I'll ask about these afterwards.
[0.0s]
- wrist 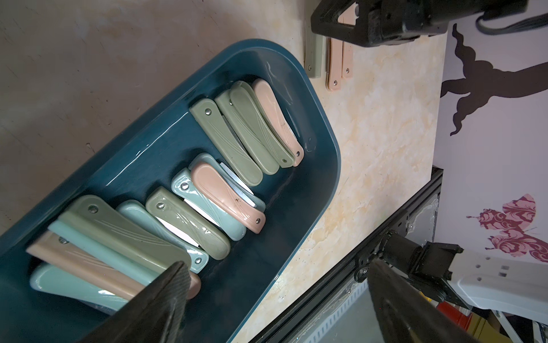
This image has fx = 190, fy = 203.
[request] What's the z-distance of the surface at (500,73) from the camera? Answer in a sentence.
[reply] Relative to the camera, the surface at (500,73) sits at a depth of 44 cm.
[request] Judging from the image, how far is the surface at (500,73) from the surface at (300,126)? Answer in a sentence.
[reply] A string stretched from the surface at (500,73) to the surface at (300,126) would measure 57 cm.
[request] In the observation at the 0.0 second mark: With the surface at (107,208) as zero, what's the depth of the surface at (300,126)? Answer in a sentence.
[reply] Compared with the surface at (107,208), the surface at (300,126) is farther from the lens by 7 cm.
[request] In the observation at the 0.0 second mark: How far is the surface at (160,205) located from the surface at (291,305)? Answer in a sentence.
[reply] A string stretched from the surface at (160,205) to the surface at (291,305) would measure 27 cm.
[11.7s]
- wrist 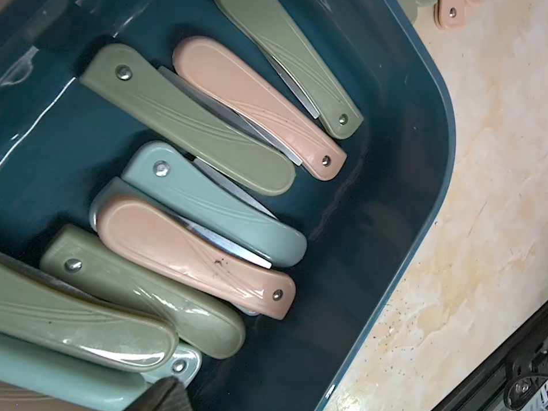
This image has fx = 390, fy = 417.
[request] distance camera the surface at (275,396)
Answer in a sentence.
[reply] Looking through the camera, the surface at (275,396) is about 20 cm away.
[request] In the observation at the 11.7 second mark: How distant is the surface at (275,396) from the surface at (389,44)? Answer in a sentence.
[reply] The straight-line distance between the surface at (389,44) and the surface at (275,396) is 16 cm.
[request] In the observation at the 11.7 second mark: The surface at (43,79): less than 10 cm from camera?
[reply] no
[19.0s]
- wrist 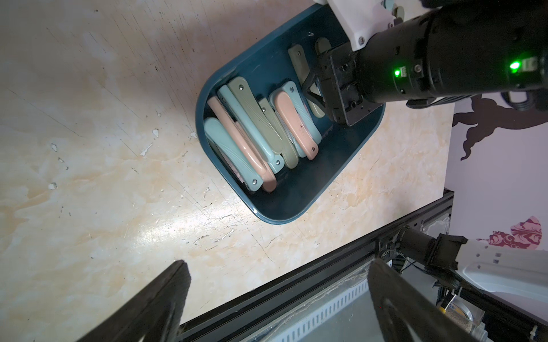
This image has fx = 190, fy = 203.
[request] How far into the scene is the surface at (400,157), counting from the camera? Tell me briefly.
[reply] The camera depth at the surface at (400,157) is 43 cm.
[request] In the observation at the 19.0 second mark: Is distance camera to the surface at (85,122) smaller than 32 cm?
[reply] yes
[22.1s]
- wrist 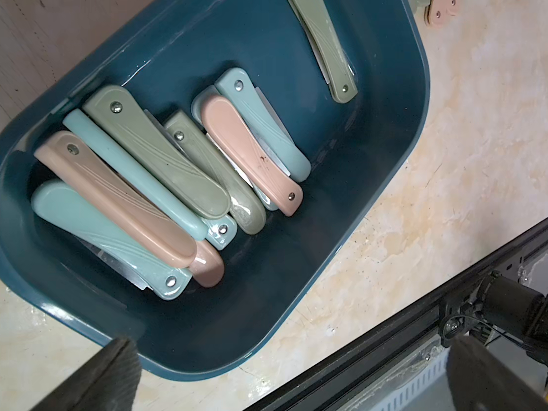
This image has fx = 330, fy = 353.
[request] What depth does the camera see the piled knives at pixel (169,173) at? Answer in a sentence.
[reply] Along the camera's viewing axis, the piled knives at pixel (169,173) are 19 cm out.
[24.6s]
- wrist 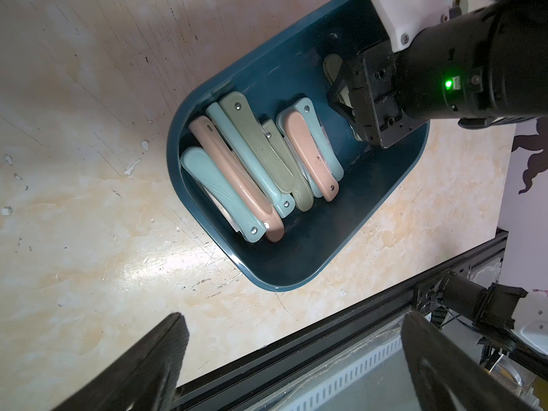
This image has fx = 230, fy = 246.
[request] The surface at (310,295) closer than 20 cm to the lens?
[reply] no
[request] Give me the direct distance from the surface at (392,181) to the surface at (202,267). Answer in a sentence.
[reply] Going straight from the surface at (392,181) to the surface at (202,267) covers 20 cm.
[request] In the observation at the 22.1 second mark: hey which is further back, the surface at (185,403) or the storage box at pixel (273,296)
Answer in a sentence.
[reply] Depth comparison of the surface at (185,403) and the storage box at pixel (273,296): the farther is the surface at (185,403).
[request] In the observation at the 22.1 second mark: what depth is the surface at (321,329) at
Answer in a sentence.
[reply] Along the camera's viewing axis, the surface at (321,329) is 33 cm out.
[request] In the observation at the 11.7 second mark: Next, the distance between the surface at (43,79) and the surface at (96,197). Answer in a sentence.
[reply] Taking depth into account, the surface at (43,79) and the surface at (96,197) are 5 cm apart.
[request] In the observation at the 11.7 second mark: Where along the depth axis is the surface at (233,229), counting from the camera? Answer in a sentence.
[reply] The distance from the camera to the surface at (233,229) is 20 cm.
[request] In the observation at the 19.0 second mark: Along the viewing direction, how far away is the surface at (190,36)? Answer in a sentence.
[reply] Looking through the camera, the surface at (190,36) is about 19 cm away.
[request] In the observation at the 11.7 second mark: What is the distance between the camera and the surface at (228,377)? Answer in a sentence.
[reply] Along the camera's viewing axis, the surface at (228,377) is 22 cm out.
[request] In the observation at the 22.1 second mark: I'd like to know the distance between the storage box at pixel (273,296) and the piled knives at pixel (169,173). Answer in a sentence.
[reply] The vector from the storage box at pixel (273,296) to the piled knives at pixel (169,173) has a length of 9 cm.
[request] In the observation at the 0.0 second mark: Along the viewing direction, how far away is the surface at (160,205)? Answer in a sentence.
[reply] Relative to the camera, the surface at (160,205) sits at a depth of 16 cm.
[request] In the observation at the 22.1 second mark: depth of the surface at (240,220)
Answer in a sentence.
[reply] From the lens, the surface at (240,220) is about 23 cm away.
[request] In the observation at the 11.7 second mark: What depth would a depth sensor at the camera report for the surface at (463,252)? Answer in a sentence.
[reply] The z-distance from the camera to the surface at (463,252) is 30 cm.
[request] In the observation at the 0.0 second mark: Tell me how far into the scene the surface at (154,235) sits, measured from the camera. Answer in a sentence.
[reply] Seen from the camera, the surface at (154,235) lies at a depth of 16 cm.
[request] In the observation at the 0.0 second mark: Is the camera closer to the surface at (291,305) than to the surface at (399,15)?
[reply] no
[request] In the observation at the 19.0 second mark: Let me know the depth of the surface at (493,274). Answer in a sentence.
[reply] The range from the camera to the surface at (493,274) is 30 cm.
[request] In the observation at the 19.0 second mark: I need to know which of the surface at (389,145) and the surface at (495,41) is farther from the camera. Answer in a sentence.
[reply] Between the surface at (389,145) and the surface at (495,41), the one lying at greater depth is the surface at (389,145).
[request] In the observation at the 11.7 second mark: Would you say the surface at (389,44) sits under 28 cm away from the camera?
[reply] yes
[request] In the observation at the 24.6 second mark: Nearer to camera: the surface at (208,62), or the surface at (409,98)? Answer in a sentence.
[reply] Of the surface at (208,62) and the surface at (409,98), nearest the camera position is the surface at (409,98).
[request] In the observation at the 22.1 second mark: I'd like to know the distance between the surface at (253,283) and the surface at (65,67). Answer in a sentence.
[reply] The surface at (65,67) lies at a distance from the surface at (253,283) of about 16 cm.
